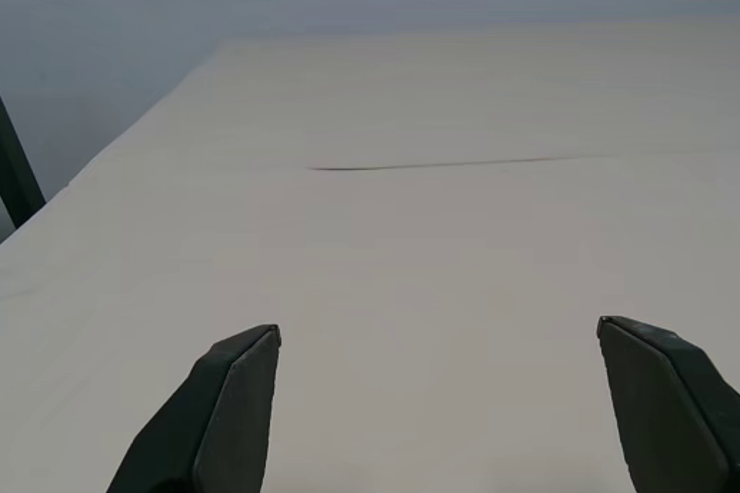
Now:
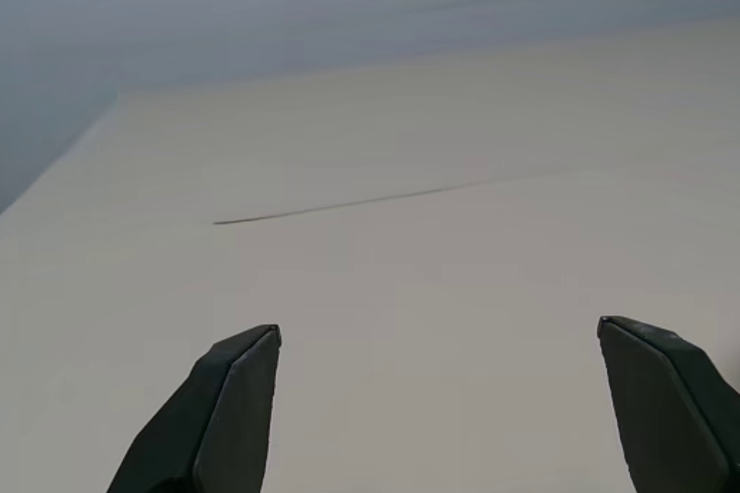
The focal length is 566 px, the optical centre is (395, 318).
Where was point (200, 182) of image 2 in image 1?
[309, 128]
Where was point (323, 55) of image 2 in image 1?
[437, 15]
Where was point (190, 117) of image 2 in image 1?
[299, 67]
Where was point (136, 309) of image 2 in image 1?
[245, 243]
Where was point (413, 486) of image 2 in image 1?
[540, 458]
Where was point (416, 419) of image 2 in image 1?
[542, 388]
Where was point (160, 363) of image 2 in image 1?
[269, 298]
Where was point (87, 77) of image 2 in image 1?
[201, 22]
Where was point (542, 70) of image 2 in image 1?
[673, 47]
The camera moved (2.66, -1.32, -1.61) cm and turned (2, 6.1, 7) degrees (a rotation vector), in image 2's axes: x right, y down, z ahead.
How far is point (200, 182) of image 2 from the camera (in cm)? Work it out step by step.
Match in image 1: (309, 128)
Lens distortion: small
Corrected for the turn = (309, 128) rotated by (-2, -6.1, -7) degrees = (226, 161)
Parallax in x = 226 - 200 = 26 px
Pixels from centre = 226 - 395 = -169 px
Depth = (focal length × move right - pixels from centre × move ahead) / parallax = (566 × 2.66 - (-169) × (-1.61)) / 26 = (1505.56 - 272.09) / 26 = 1233.47 / 26 = 47.4 cm
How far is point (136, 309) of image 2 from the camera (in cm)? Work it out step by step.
Match in image 1: (245, 243)
Lens distortion: small
Corrected for the turn = (245, 243) rotated by (-2, -6.1, -7) degrees = (172, 284)
Parallax in x = 172 - 136 = 36 px
Pixels from centre = 172 - 395 = -223 px
Depth = (focal length × move right - pixels from centre × move ahead) / parallax = (566 × 2.66 - (-223) × (-1.61)) / 36 = (1505.56 - 359.03) / 36 = 1146.53 / 36 = 31.8 cm
